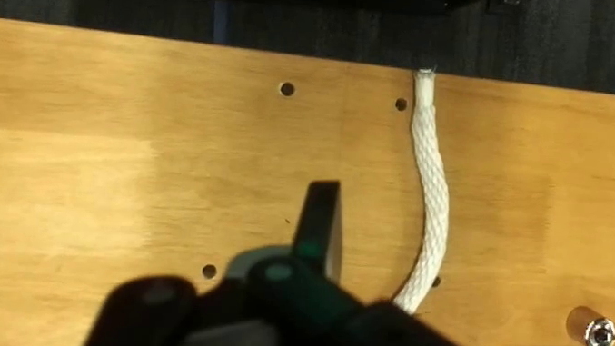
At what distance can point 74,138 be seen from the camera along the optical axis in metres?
0.444

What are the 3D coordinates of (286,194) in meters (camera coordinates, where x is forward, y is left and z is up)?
(0.463, 0.013, -0.015)

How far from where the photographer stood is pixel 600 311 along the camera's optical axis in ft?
1.626

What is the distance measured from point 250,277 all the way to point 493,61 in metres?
1.188

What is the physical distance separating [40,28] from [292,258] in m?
0.368

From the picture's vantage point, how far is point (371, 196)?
469mm

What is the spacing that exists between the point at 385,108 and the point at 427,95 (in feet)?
0.101

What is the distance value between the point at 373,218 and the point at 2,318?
0.242 m

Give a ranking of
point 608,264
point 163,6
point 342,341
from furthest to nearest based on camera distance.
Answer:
point 163,6 > point 608,264 > point 342,341

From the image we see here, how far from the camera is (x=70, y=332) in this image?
0.457 meters

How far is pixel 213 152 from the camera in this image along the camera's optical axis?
45.5 cm

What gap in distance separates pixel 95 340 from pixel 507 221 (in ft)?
1.369

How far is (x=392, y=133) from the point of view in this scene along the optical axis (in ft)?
1.530

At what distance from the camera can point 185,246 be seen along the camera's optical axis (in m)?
0.459

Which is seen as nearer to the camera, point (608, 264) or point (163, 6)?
point (608, 264)

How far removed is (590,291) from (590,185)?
0.081m

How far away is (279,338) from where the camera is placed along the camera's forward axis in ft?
0.362

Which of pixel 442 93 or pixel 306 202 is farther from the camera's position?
pixel 442 93

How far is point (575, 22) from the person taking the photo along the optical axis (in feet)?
4.038

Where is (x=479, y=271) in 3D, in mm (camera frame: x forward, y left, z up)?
(482, -126, -73)

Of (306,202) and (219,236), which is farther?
(219,236)

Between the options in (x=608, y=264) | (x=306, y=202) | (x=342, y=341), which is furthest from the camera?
(x=608, y=264)

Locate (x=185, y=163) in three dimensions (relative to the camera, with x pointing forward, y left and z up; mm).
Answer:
(453, 79, 6)
